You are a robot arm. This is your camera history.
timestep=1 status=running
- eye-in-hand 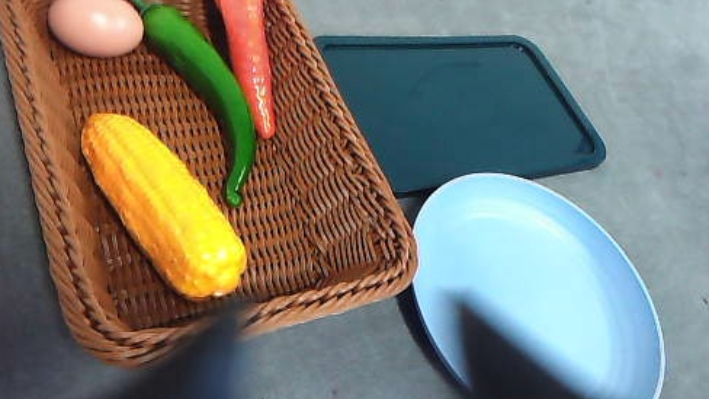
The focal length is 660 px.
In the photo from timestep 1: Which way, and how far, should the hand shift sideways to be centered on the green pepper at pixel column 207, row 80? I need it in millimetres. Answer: Looks like 99mm left.
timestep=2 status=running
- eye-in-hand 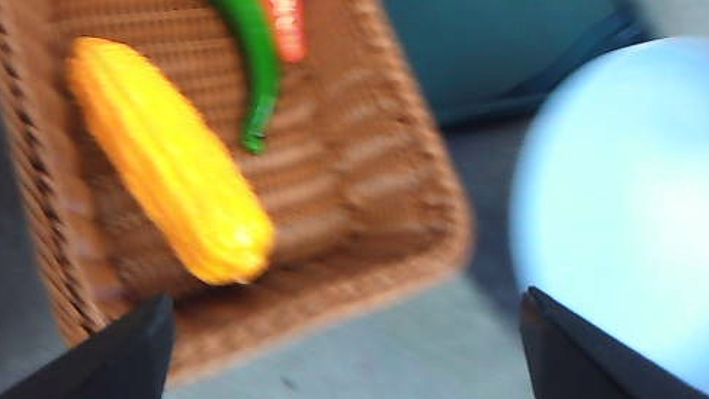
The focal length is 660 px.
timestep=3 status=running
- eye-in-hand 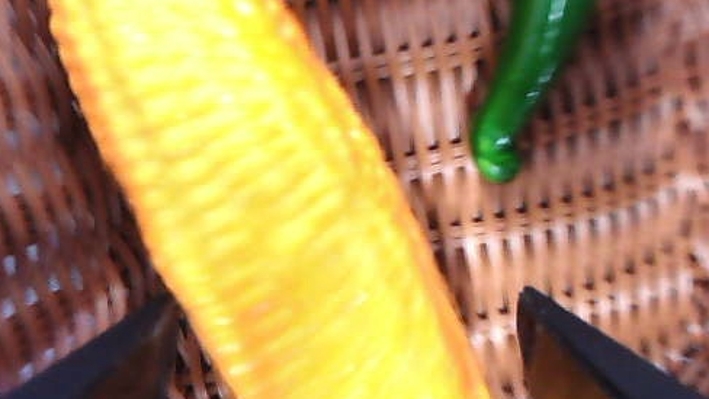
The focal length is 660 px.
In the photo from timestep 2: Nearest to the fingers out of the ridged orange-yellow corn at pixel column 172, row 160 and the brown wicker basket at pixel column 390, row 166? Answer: The ridged orange-yellow corn.
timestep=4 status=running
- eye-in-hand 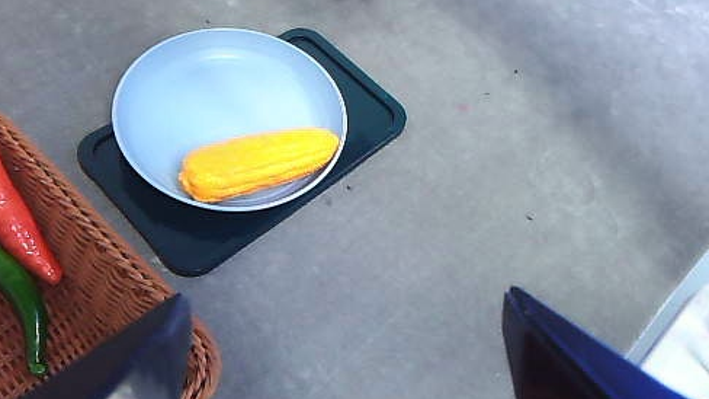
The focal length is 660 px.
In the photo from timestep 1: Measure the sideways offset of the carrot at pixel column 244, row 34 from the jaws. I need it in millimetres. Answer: Estimate: 75mm left.
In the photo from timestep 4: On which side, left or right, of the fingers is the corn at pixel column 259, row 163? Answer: Looks like left.
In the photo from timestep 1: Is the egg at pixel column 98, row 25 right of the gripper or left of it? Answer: Hmm, left.
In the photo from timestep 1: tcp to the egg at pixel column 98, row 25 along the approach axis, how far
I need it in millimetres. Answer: Around 332mm forward.
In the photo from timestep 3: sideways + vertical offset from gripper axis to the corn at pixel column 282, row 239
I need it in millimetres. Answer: Jog 12mm left and 19mm up.
